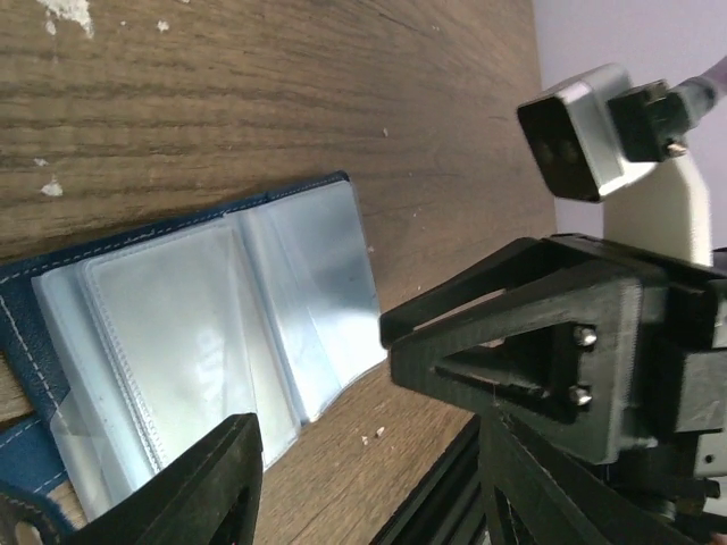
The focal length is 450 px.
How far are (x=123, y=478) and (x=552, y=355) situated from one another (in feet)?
0.47

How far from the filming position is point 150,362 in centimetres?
13.8

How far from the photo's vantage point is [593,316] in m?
0.14

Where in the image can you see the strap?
[43, 519]

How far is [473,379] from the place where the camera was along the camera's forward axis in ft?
0.52

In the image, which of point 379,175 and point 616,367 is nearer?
point 616,367

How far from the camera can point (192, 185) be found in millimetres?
166

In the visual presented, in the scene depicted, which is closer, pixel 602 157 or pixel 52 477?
pixel 52 477

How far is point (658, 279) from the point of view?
0.13 metres

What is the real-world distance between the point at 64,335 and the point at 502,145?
0.43m

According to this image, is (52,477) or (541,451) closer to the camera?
(541,451)

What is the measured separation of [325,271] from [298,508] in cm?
10.8

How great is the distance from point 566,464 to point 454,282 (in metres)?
0.12

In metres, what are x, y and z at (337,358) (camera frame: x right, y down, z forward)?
(-0.014, 0.039, 0.214)

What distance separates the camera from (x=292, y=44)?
214mm

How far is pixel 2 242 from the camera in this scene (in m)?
0.12

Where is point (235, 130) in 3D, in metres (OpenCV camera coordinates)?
(-0.055, -0.061, 0.183)

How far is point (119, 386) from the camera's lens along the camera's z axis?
0.429 feet
